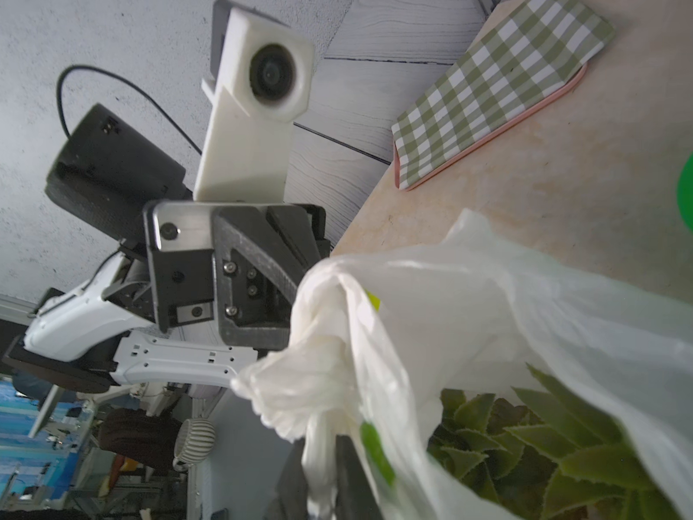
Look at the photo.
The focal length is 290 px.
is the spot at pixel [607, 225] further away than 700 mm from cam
Nope

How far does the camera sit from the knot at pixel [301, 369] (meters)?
Looks like 0.080 m.

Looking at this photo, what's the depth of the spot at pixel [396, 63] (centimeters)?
Depth: 63.8 cm.

